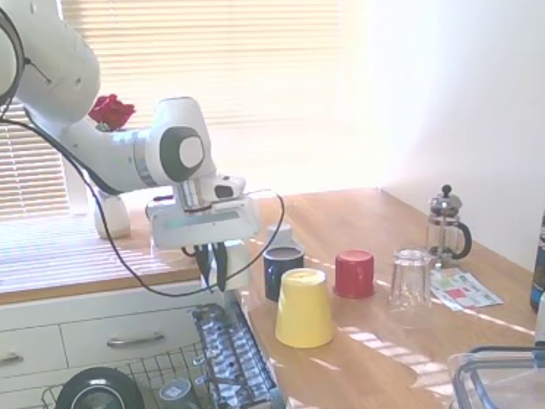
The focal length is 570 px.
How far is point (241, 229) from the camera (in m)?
1.006
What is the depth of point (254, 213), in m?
0.987
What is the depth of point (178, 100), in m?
0.920
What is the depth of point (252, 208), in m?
0.984
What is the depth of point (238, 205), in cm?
98.7
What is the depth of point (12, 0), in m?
0.589
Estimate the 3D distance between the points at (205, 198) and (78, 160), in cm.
21.7
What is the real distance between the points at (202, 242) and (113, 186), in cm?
19.6
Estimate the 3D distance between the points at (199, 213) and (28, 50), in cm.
44.6
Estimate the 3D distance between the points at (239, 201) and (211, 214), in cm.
6.2
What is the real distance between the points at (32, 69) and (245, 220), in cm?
45.3
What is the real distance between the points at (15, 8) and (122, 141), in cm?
30.9
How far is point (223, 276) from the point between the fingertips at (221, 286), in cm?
2.9
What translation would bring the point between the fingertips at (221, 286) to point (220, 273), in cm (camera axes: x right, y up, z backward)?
-0.2, 2.4, 2.3
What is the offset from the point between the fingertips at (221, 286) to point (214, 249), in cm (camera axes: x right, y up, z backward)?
-1.2, 6.7, 4.0
